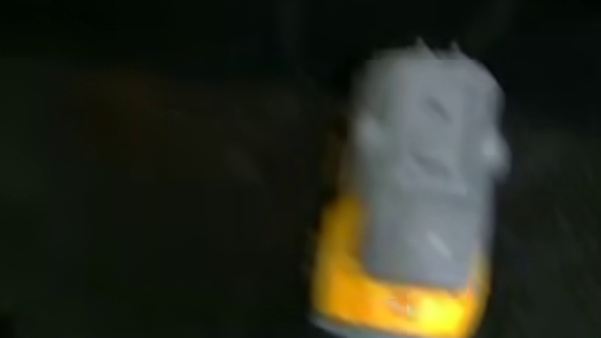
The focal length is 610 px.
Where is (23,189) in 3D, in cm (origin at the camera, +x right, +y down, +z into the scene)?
(-12.4, 0.9, 26.4)

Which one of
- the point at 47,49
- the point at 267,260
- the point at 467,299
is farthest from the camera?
the point at 47,49

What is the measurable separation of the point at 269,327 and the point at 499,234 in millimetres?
107

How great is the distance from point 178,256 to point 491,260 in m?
0.14

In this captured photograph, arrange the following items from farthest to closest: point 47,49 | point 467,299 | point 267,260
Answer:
point 47,49
point 267,260
point 467,299

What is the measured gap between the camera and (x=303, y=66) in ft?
0.94

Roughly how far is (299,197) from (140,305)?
0.269ft

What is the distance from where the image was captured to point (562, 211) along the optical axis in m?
0.27

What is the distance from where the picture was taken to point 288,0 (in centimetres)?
29.5

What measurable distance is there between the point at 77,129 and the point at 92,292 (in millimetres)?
74

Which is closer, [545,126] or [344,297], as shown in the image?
[344,297]

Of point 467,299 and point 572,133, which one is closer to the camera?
point 467,299

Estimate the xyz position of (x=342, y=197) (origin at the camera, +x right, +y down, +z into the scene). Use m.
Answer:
(0.015, 0.010, 0.218)

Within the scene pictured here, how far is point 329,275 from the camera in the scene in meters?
0.21

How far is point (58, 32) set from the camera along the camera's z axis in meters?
0.29

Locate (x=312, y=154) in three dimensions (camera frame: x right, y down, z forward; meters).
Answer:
(0.005, -0.007, 0.274)

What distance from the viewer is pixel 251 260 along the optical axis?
0.26 metres

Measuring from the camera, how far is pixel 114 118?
0.28 meters

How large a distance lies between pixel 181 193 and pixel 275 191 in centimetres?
4.1

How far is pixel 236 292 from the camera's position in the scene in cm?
25.6

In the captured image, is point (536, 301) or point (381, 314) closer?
point (381, 314)

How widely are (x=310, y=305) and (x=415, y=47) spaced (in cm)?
13.0

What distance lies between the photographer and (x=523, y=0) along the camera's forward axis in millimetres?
301
